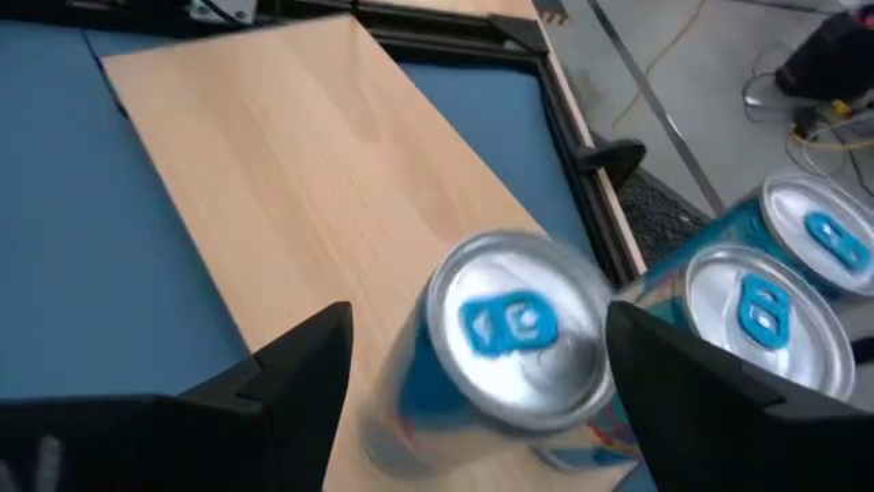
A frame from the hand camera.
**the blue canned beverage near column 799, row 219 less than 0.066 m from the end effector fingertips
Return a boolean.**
false

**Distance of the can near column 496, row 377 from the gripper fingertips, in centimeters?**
Estimated at 1.4 cm.

